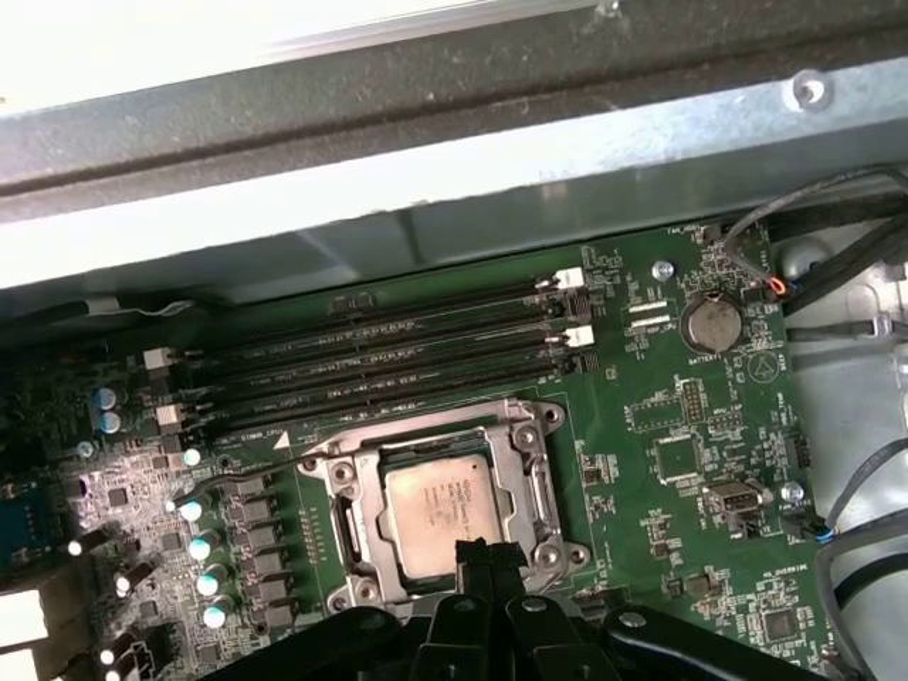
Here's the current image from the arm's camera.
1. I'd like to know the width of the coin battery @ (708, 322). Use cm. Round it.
about 2 cm
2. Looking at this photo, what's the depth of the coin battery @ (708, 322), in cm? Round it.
about 21 cm
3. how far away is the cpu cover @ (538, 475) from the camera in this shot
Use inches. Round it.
about 8 in
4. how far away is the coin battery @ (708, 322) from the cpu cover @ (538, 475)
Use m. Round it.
about 0.09 m
